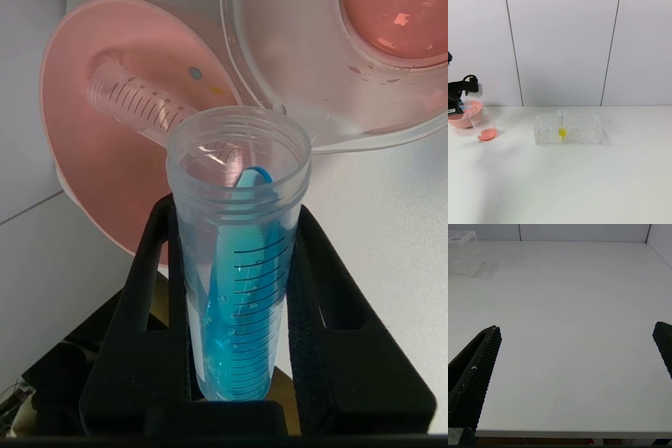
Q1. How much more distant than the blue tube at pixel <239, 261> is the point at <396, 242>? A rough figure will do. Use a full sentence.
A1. The point at <396, 242> sits deeper in the scene than the blue tube at pixel <239, 261>, by 15 cm.

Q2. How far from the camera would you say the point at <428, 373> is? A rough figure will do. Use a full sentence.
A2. Looking through the camera, the point at <428, 373> is about 28 cm away.

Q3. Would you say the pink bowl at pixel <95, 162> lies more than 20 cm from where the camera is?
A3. Yes

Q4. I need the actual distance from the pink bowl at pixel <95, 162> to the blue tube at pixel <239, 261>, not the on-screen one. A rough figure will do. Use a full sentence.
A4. The vector from the pink bowl at pixel <95, 162> to the blue tube at pixel <239, 261> has a length of 20 cm.

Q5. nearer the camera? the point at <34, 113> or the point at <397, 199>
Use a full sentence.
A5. Of the point at <34, 113> and the point at <397, 199>, the shallower in depth is the point at <397, 199>.

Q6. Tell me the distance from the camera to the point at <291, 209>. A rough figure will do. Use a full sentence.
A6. Seen from the camera, the point at <291, 209> lies at a depth of 10 cm.

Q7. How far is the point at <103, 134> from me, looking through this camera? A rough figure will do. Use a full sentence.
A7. The distance between the lens and the point at <103, 134> is 27 cm.

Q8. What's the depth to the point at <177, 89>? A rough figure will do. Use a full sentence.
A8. The point at <177, 89> is at a depth of 26 cm.

